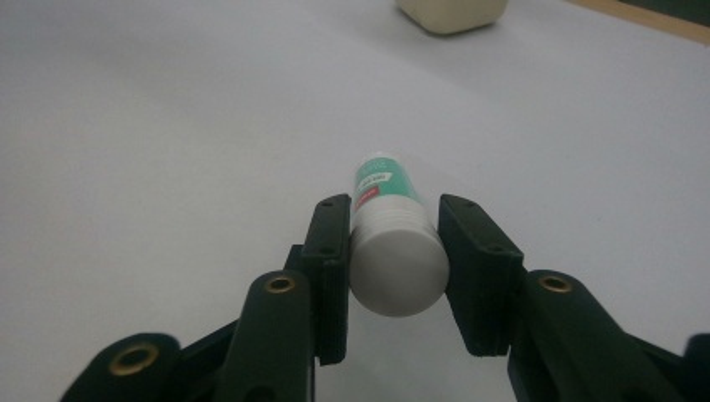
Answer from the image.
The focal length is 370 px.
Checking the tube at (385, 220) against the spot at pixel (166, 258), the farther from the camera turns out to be the spot at pixel (166, 258).
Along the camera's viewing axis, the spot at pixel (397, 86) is 25.9cm out.
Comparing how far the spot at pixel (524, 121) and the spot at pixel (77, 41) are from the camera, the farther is the spot at pixel (77, 41).
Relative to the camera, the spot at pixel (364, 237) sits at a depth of 8.8cm.
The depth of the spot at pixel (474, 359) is 14.2cm.
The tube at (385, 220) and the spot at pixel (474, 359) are 8.8cm apart.
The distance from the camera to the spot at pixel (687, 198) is 19.8cm.
